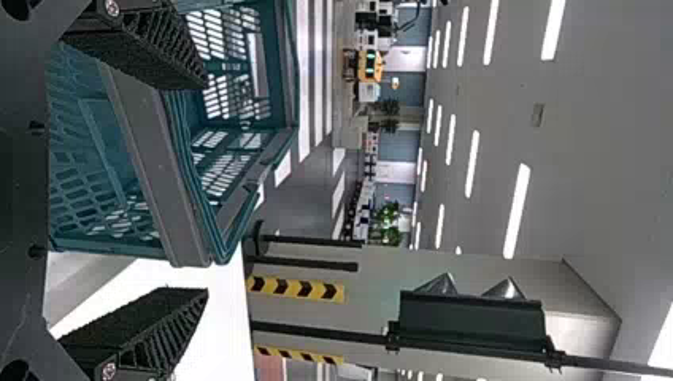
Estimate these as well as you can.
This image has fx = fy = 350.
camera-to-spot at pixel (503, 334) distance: 171 cm.
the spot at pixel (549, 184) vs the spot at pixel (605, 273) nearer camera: The spot at pixel (605, 273).
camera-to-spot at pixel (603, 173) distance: 258 cm.
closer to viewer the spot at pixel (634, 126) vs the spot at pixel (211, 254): The spot at pixel (211, 254).
